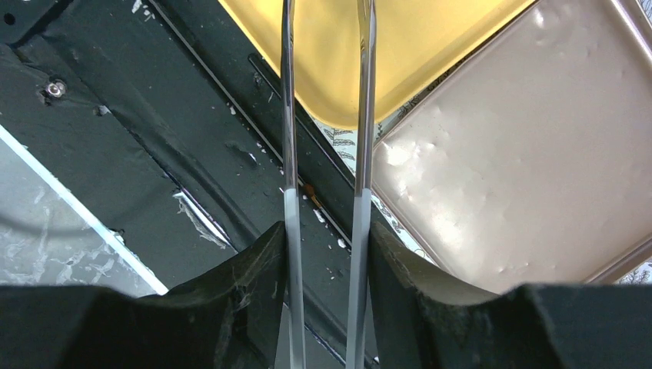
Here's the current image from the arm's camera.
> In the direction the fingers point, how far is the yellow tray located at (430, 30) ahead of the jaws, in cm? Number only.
11.7
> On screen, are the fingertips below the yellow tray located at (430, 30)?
Yes.
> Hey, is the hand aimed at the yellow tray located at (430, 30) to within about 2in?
No.
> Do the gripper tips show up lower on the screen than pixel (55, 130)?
Yes.
